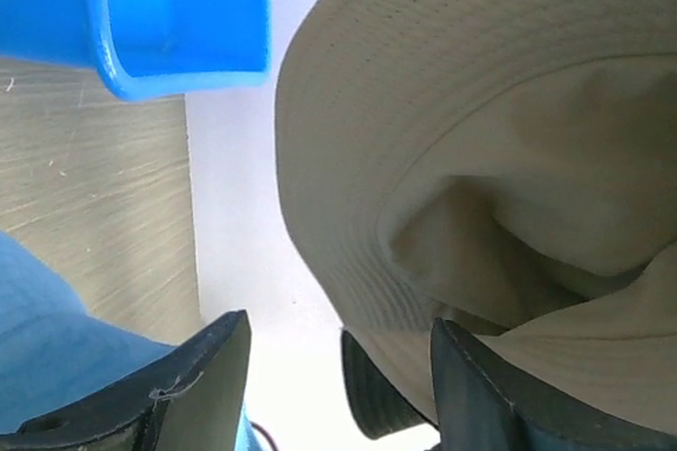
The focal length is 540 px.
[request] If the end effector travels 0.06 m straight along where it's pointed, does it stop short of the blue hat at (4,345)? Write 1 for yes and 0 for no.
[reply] 0
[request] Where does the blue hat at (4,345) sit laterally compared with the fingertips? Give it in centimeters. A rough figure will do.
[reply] 13 cm left
